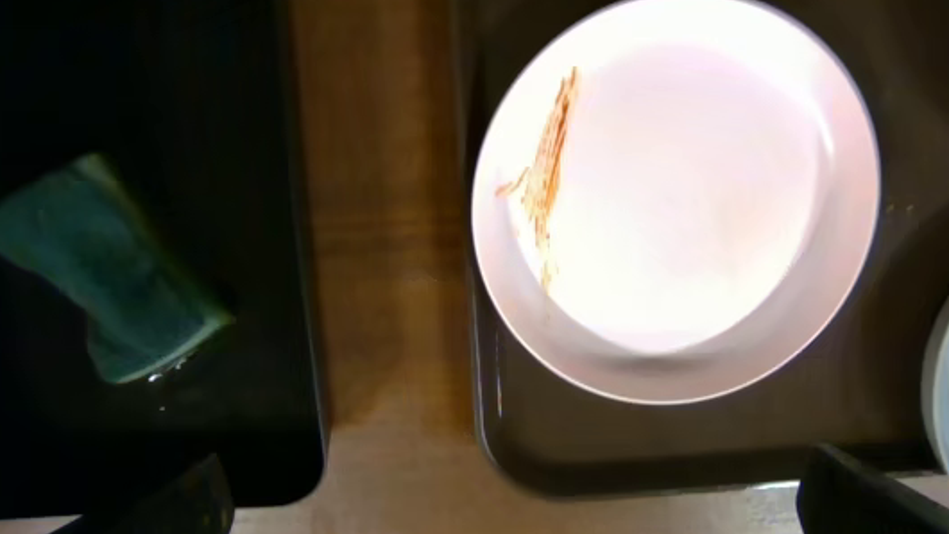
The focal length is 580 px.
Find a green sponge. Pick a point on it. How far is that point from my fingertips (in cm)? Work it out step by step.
Where the fingertips would meet: pixel (514, 481), depth ≈ 9.5 cm
Green sponge: pixel (102, 269), depth ≈ 25.0 cm
Forward = object depth − fingertip depth = 25.0 − 9.5 = 15.5 cm
Right of the fingertips ≈ -18.0 cm
Down from the fingertips ≈ -3.6 cm
Straight-line distance = √(forward² + right² + down²) = √(15.5² + (-18.0)² + (-3.6)²) = 24.0 cm
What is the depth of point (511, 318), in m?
0.28
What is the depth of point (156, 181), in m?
0.27
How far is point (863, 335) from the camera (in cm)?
30.6
